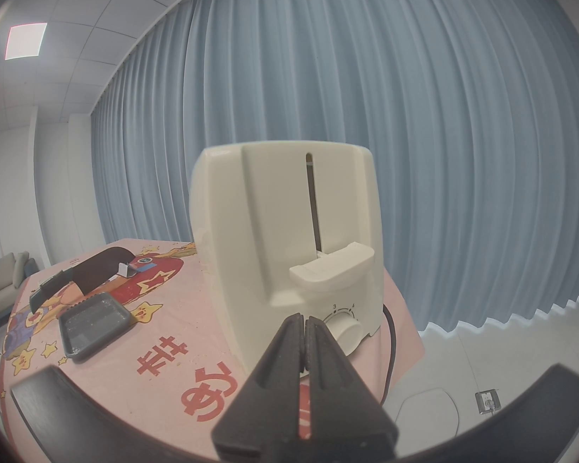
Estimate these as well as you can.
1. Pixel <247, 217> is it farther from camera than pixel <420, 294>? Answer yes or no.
no
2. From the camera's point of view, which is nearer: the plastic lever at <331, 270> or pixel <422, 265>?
the plastic lever at <331, 270>
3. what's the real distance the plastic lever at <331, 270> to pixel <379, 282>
66 millimetres
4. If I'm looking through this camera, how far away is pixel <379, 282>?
135 millimetres
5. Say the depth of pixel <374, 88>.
661 millimetres
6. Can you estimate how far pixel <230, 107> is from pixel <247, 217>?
1130 millimetres
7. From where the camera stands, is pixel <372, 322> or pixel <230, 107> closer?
pixel <372, 322>
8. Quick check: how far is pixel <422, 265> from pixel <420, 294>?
180 millimetres
